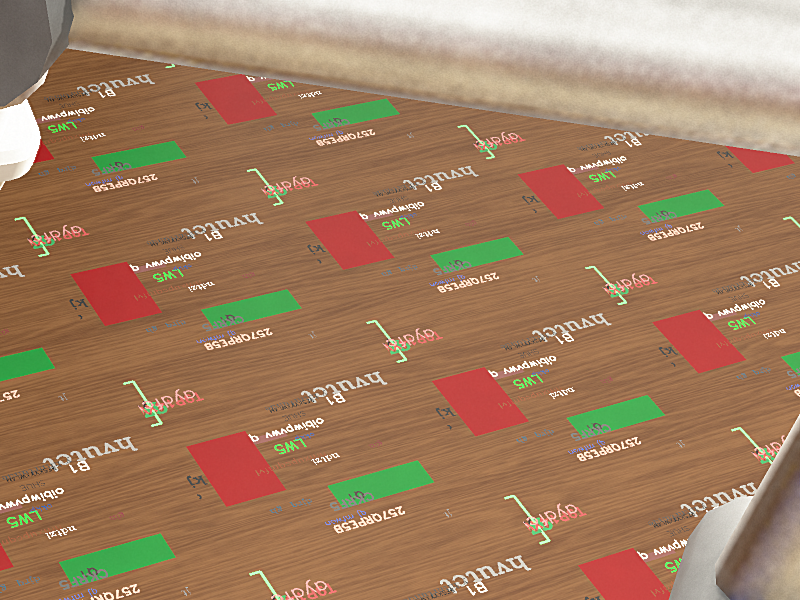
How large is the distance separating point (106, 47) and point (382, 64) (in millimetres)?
125

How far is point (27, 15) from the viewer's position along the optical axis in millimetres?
986

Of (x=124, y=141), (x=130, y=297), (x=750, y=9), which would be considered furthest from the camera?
(x=124, y=141)

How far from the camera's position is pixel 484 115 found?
294.3 cm

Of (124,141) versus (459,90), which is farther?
(124,141)

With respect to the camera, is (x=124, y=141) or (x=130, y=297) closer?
(x=130, y=297)

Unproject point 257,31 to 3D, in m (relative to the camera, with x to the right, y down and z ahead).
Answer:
(-0.060, -0.113, 0.994)

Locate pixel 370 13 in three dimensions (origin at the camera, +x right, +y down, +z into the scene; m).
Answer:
(-0.012, -0.120, 0.982)

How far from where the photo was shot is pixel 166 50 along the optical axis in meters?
1.013

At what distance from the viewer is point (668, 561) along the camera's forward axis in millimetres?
2374

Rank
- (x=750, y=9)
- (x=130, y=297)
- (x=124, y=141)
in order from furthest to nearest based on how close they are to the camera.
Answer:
(x=124, y=141) > (x=130, y=297) > (x=750, y=9)

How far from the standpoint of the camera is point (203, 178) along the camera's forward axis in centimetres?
275.3

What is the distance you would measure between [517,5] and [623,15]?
4.4 cm

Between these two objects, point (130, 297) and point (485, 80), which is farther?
point (130, 297)

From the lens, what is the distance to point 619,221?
281.2 cm

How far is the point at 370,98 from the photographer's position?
9.625 feet

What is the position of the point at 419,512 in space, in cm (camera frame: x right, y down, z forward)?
(2.0, 21.5, 237.4)

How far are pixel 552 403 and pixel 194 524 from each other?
0.442m

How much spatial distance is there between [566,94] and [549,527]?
4.718ft

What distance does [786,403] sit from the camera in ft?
8.515

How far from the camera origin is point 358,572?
2296mm

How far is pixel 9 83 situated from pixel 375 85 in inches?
6.19

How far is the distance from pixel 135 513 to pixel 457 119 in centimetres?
82.2
